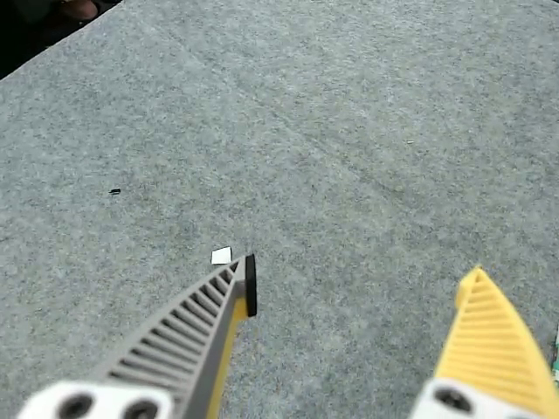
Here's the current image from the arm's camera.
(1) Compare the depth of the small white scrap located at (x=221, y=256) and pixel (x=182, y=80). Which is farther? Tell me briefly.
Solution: My answer is pixel (x=182, y=80).
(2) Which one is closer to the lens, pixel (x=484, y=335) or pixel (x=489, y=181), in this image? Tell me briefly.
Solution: That's pixel (x=484, y=335).
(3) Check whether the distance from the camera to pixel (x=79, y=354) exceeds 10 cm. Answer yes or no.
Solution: yes
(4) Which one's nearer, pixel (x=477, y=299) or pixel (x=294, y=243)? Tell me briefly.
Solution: Pixel (x=477, y=299) is nearer.
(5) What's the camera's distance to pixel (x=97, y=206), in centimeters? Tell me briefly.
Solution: 32.0 cm or so.
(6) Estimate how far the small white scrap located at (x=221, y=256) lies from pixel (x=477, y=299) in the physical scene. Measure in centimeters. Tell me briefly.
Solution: My estimate is 20.9 cm.
